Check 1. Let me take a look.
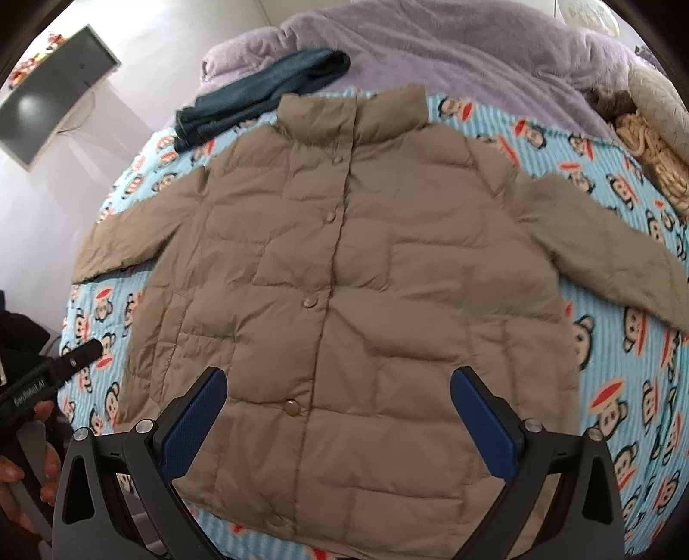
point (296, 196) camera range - 0.291 m.
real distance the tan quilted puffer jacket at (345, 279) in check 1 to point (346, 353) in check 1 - 0.074 m.
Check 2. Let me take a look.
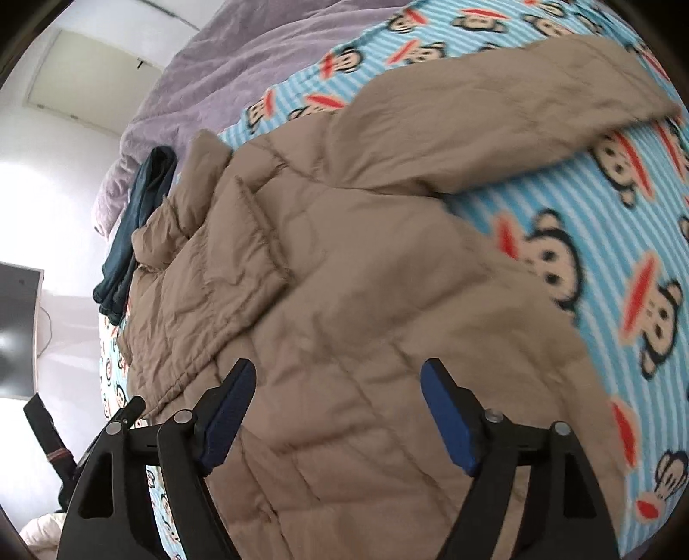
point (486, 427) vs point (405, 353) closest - Point (486, 427).
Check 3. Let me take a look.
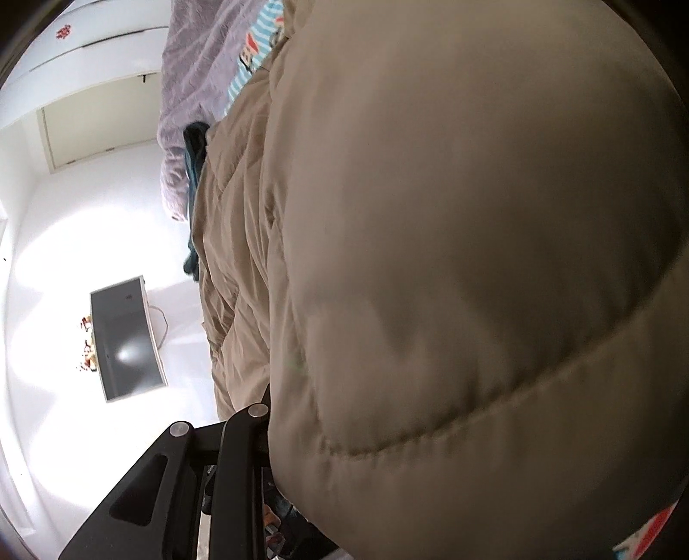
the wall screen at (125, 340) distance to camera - 1.191 m.
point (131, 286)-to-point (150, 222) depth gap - 0.305 m.
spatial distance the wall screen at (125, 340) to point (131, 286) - 0.361 m.
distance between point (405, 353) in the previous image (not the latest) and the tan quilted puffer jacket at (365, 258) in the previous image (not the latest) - 0.069 m.
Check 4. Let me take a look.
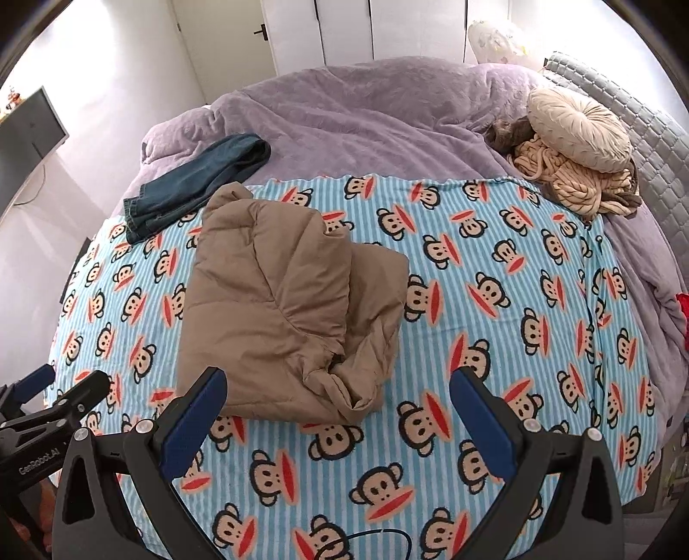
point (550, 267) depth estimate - 0.411 m.
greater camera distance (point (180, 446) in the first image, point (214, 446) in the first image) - Point (214, 446) in the first image.
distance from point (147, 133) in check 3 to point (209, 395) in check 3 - 2.577 m.
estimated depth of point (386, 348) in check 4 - 0.301 m.
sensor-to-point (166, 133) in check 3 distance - 0.629 m.
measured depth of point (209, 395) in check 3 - 1.360 m.
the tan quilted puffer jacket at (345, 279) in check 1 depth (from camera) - 0.269 m.
